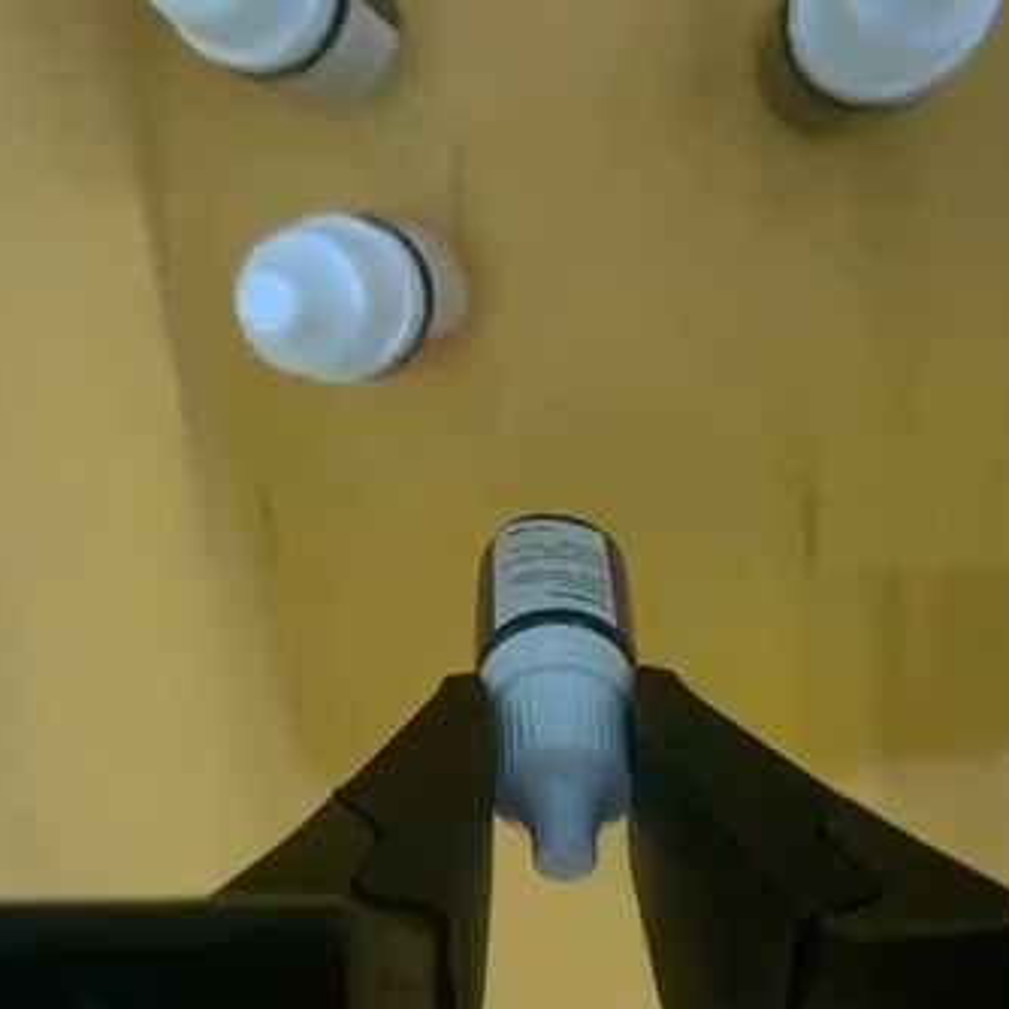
<question>how wide would u say the small bottle located at (554,605) is
I need it in inches.</question>
<answer>roughly 0.5 inches</answer>
<question>what is distance of the small bottle located at (554,605) to the camera
I need it in inches.</question>
<answer>roughly 4.2 inches</answer>
